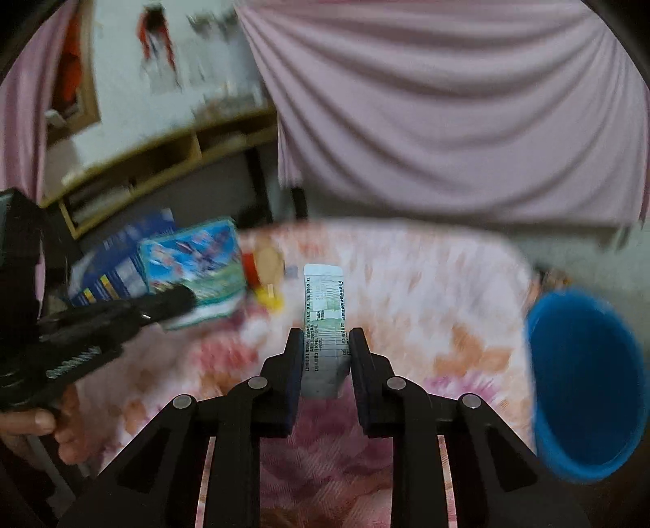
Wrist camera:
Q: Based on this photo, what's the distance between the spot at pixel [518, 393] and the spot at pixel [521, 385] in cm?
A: 0.8
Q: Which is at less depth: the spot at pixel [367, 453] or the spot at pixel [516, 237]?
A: spot at pixel [367, 453]
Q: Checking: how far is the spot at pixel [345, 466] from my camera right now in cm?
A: 11.2
